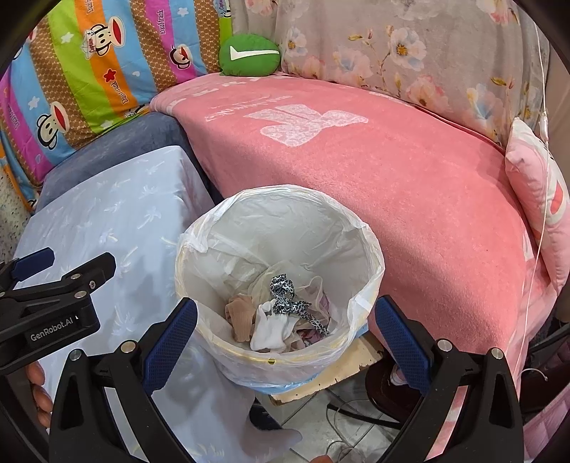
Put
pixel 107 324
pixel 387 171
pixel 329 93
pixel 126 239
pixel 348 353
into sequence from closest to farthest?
pixel 107 324, pixel 126 239, pixel 387 171, pixel 348 353, pixel 329 93

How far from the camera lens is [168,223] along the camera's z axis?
30.8cm

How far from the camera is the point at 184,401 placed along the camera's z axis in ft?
0.51

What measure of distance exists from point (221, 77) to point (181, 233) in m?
1.10

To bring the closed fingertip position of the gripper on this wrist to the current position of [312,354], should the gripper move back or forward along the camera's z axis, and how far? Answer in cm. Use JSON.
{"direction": "forward", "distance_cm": 5.0}

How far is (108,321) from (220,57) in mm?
1338

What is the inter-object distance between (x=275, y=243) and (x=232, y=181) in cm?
22.0

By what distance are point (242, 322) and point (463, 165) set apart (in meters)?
0.55

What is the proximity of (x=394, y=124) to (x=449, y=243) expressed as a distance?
38.9 centimetres

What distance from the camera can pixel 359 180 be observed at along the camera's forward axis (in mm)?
307

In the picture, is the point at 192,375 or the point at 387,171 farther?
the point at 387,171

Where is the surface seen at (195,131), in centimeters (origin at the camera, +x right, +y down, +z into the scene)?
(-27.7, -32.7, 57.0)

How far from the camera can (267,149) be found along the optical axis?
1.226ft

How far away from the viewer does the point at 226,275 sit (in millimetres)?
352

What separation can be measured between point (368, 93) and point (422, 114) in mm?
225

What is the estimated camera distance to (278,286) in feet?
1.25

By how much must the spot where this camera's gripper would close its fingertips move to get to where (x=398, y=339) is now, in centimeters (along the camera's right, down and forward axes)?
(4.7, 0.7, -5.0)

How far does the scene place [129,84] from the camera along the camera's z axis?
2.132ft

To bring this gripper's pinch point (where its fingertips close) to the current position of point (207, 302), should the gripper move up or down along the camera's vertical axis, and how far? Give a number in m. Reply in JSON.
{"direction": "down", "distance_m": 0.049}

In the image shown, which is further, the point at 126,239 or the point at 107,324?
the point at 126,239

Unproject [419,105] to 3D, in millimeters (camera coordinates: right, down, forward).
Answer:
(513, -518, 618)

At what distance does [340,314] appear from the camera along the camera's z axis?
1.096 ft

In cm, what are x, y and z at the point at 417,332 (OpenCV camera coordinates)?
(5.3, 3.7, 7.2)

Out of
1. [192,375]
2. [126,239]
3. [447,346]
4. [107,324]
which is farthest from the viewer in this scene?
[126,239]

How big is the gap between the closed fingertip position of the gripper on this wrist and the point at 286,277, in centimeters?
27.0

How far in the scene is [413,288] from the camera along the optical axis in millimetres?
254

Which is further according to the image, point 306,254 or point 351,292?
point 306,254
